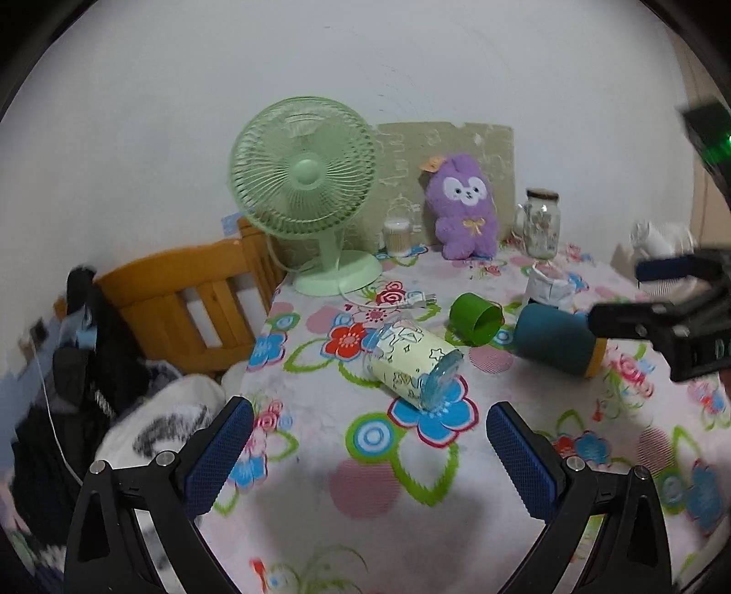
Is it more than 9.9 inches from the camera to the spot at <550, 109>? yes
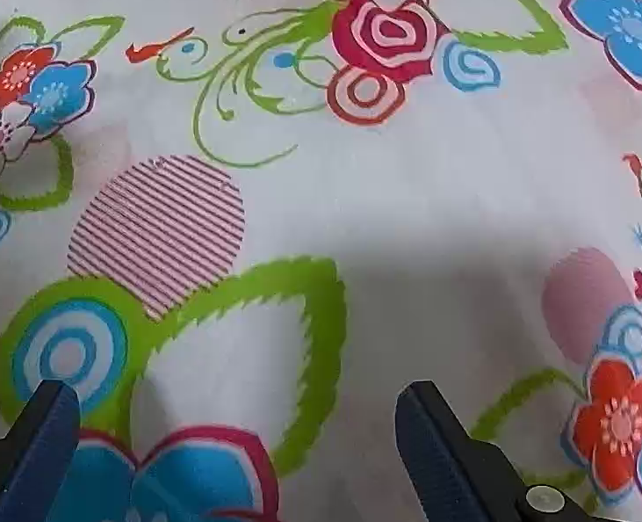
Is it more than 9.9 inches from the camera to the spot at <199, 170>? no
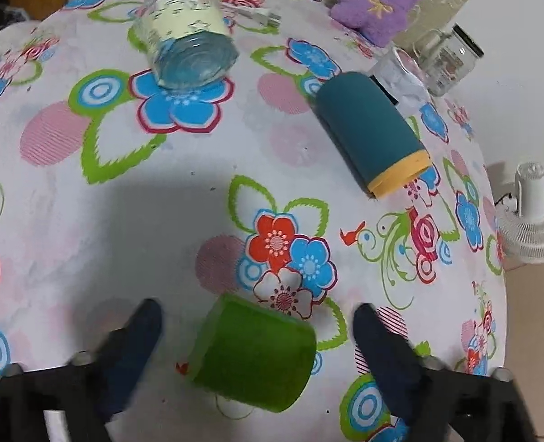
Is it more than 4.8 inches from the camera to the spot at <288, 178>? yes
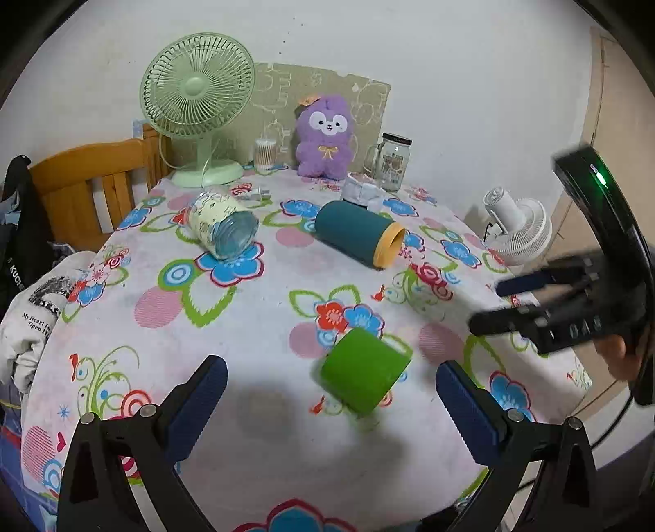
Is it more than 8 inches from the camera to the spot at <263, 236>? yes
